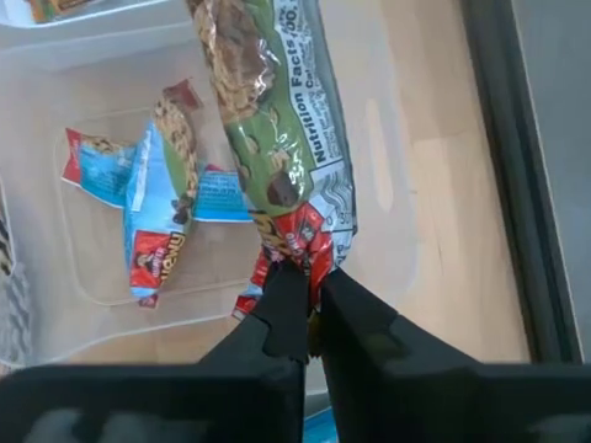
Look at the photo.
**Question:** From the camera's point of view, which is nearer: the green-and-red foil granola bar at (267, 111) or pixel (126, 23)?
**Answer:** the green-and-red foil granola bar at (267, 111)

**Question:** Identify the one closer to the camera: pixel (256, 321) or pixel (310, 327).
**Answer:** pixel (256, 321)

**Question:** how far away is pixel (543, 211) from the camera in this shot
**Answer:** about 26.2 centimeters

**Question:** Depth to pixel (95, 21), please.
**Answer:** about 19.9 centimeters

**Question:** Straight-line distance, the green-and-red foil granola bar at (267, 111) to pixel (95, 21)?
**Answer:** about 16.9 centimeters

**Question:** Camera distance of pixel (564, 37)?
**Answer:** about 27.9 centimeters

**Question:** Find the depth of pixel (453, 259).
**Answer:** about 26.9 centimeters

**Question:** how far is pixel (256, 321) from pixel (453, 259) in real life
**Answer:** about 22.7 centimeters

